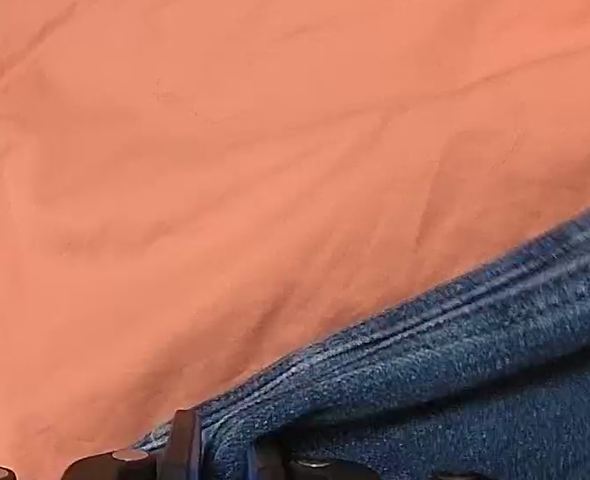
depth of the point at (98, 267): 23 centimetres
farther item, the point at (83, 22) vs the point at (163, 298): the point at (83, 22)
Euclidean the point at (214, 201)–the point at (163, 298): 4 centimetres
the point at (260, 198) z-depth: 21 centimetres
lens-to-point at (214, 201) distance: 22 centimetres
